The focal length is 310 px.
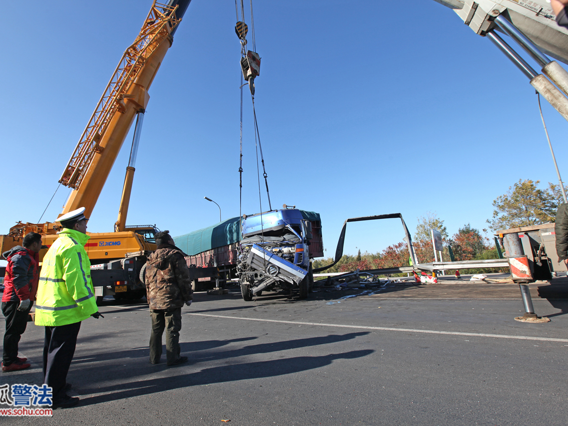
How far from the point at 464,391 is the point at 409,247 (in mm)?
11802

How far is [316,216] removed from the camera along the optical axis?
16666 millimetres

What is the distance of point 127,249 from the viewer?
1089 centimetres

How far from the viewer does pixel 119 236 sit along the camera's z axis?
35.8ft

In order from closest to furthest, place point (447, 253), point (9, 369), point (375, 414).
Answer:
1. point (375, 414)
2. point (9, 369)
3. point (447, 253)

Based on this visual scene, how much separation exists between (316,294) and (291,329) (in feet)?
20.2

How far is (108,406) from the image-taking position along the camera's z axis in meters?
2.55

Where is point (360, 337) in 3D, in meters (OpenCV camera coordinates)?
(1.08, 1.79, 4.42)

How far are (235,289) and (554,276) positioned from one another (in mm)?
14328

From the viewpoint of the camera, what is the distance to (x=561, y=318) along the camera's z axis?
4.96 m

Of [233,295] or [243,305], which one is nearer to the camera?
[243,305]

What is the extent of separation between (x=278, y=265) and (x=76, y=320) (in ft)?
22.6

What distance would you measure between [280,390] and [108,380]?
189 cm

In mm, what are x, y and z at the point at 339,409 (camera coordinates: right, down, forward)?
(418, 1486, 2328)

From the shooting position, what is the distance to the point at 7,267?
13.0 ft

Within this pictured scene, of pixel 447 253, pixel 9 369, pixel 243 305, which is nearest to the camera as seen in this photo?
pixel 9 369

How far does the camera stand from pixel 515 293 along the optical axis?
788 cm

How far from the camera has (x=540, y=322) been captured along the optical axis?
15.7ft

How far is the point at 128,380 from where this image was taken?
10.2 ft

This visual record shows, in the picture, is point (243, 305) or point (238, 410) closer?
point (238, 410)

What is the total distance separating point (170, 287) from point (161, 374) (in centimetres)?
96

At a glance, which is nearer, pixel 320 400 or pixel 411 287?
pixel 320 400

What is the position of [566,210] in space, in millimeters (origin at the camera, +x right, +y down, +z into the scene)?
(3492, -37, 3944)
